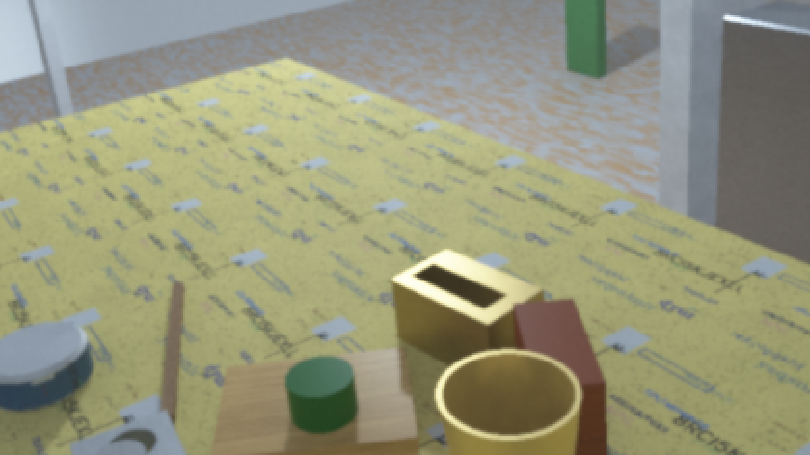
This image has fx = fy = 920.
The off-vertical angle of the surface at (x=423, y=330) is 0°.
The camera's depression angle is 27°.
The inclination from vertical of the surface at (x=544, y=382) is 7°.
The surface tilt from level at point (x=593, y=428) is 90°.
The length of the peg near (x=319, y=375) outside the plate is 0.03 m.
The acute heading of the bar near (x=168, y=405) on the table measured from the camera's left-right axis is 79°.
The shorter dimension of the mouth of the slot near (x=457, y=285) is 0.03 m.
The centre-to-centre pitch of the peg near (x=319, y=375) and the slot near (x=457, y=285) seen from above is 0.14 m.
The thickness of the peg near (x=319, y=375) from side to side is 0.05 m.
